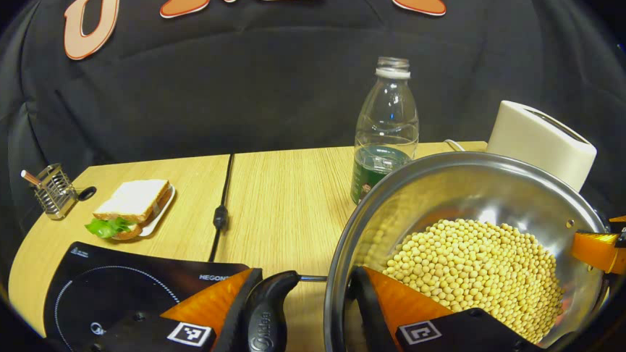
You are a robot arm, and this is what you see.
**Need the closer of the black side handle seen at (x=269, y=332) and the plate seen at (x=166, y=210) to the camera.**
The black side handle

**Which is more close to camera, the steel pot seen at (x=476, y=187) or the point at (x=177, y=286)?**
The point at (x=177, y=286)

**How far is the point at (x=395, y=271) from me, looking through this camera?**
158 mm

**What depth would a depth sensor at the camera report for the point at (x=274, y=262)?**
243 mm

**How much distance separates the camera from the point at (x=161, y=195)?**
312 mm

